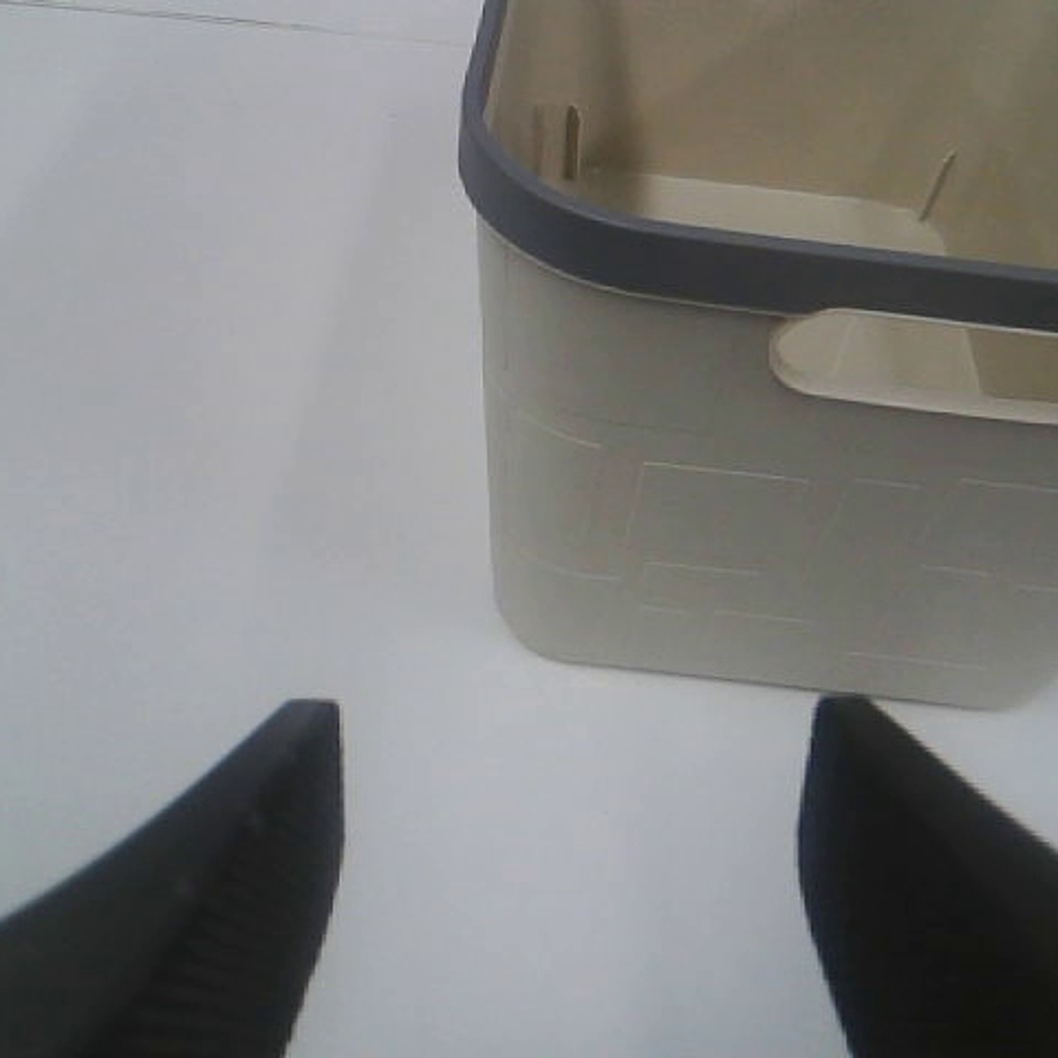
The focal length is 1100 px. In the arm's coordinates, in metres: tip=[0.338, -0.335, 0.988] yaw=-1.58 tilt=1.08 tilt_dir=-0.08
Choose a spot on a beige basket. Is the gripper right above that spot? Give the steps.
Beige basket: pixel (750, 554)
Where the gripper would land: below the picture
Gap right in the picture ≈ 0.079 m
Gap up in the picture ≈ 0.149 m
Picture right, in the arm's axes = (cos(yaw), sin(yaw)) = (cos(-1.58), sin(-1.58)) = (-0.009, -1.000)
Picture up, in the arm's axes = (-sin(yaw), cos(yaw)) = (1.000, -0.009)
Move = gap right * picture right + gap up * picture up = 0.079 * (-0.009, -1.000) + 0.149 * (1.000, -0.009) = (0.148, -0.080) m
New position = tip + move = (0.338, -0.335) + (0.148, -0.080) = (0.486, -0.415) m
Distance to move = sqrt(0.148^2 + (-0.080)^2) = 0.168 m
Lined up (within 0.02 m)? 0.168 >= 0.02, so no
